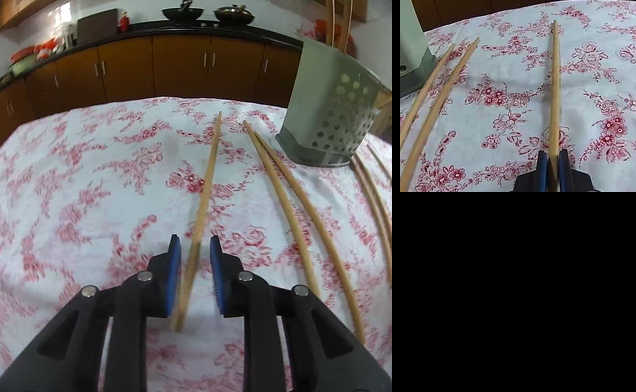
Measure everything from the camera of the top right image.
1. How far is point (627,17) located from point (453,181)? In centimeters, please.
about 29.7cm
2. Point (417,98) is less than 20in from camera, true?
yes
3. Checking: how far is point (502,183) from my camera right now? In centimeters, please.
about 12.3cm
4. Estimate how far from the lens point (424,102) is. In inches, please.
about 7.6in
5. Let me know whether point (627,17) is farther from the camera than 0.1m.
yes
